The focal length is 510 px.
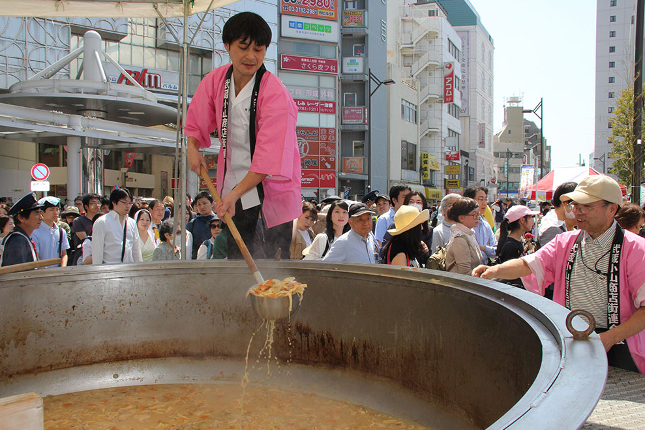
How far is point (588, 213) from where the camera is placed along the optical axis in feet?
8.78

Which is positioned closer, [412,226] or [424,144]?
[412,226]

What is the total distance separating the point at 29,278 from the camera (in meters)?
3.07

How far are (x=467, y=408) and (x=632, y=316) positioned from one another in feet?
2.95

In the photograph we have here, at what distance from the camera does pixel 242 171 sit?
3.26 m

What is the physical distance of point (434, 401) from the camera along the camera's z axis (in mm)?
2784

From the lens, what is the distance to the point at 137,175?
106ft

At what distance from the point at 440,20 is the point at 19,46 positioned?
3952 centimetres

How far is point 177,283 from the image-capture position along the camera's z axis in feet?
11.3

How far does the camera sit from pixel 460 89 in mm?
60752

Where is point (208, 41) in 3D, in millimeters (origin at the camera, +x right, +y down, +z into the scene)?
(-6502, -9882, 29053)

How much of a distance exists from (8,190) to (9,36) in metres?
7.40

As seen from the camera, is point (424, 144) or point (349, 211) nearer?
point (349, 211)

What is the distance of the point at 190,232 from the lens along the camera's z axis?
692 cm

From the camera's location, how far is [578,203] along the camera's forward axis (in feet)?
8.76

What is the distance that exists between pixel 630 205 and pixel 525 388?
371cm

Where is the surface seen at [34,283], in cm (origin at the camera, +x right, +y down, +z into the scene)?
(-174, 41, 309)

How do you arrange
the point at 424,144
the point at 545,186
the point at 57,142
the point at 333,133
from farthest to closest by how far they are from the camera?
the point at 424,144 → the point at 333,133 → the point at 57,142 → the point at 545,186

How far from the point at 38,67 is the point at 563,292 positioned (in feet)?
82.0

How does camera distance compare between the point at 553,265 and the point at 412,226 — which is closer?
the point at 553,265

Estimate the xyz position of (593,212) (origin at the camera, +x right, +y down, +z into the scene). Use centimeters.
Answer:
(142, -1, 267)

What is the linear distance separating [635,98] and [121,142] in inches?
707

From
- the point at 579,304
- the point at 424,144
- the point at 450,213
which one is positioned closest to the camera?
the point at 579,304
